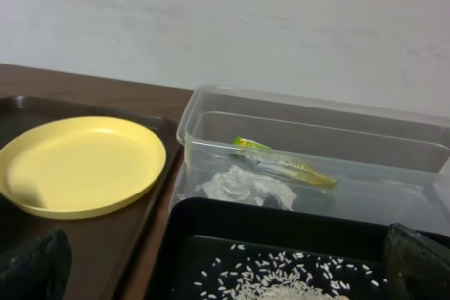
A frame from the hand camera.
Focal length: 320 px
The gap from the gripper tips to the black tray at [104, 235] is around 23.8 cm.
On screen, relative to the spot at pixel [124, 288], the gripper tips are higher.
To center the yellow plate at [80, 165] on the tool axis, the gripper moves 16.8 cm left and 11.5 cm down.
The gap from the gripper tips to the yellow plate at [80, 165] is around 32.8 cm.
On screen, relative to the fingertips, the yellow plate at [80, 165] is higher.
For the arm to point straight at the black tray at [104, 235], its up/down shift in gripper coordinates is 13.6 cm down.
